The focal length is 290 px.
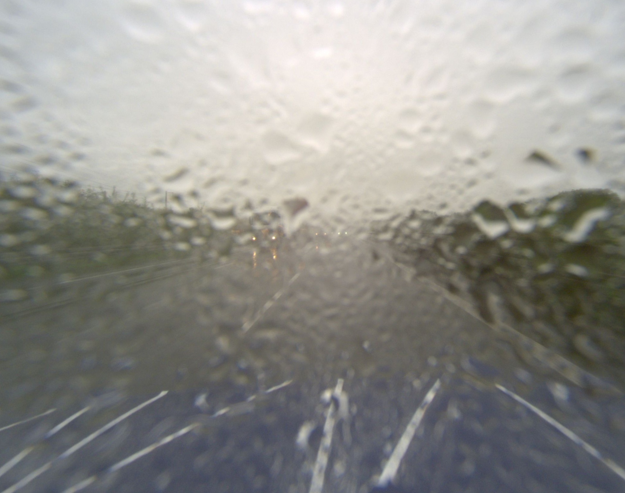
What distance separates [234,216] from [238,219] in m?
1.61

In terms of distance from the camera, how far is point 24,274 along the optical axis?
1301 cm

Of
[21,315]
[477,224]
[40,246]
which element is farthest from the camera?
[477,224]

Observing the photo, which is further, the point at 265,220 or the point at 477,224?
the point at 477,224

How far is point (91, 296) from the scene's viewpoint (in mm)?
8526

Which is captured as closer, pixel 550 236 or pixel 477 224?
pixel 550 236

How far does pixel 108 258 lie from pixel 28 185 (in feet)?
34.8

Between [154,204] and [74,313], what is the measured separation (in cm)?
3077

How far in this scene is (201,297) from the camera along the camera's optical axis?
7808 mm

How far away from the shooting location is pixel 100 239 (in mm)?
20100

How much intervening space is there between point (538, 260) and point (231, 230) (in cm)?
4370

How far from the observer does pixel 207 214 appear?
151ft

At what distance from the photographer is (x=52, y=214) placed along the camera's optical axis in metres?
20.0

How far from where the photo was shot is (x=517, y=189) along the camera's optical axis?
21.6 feet

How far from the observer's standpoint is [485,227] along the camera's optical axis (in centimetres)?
5705

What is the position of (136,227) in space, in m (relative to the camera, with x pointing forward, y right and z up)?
(25.48, -13.97, 1.64)

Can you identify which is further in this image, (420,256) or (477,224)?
(477,224)

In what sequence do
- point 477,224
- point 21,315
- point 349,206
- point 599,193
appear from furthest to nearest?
point 477,224 > point 599,193 > point 21,315 > point 349,206

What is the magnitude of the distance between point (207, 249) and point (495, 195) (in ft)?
88.4

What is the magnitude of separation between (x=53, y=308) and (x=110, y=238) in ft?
54.3

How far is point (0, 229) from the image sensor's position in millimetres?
16630

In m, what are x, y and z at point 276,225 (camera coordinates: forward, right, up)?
(27.83, -3.10, 2.06)

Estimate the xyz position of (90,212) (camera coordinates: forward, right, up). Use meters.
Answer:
(23.14, -15.90, 2.55)
